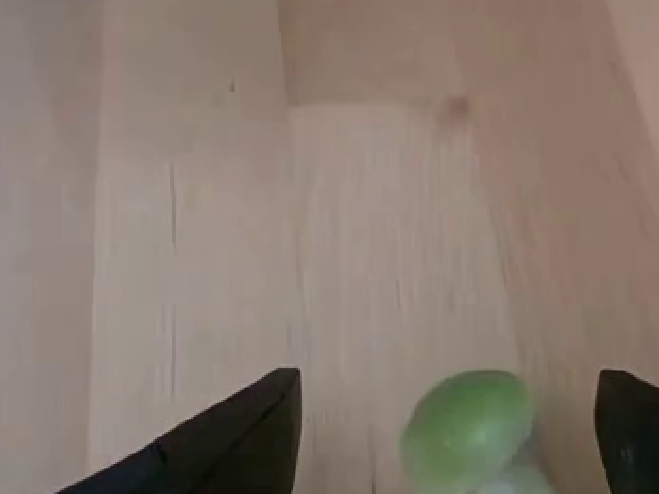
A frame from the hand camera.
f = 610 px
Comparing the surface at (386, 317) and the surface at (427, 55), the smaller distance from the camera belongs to the surface at (386, 317).
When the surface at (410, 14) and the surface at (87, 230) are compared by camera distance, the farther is the surface at (410, 14).
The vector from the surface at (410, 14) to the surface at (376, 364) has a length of 10.2 cm.
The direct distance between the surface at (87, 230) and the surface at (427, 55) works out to 9.8 cm.
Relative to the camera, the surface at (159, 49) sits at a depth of 17.3 cm.
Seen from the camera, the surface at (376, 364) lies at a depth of 13.4 cm.
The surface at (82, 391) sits 13.5 cm from the camera.
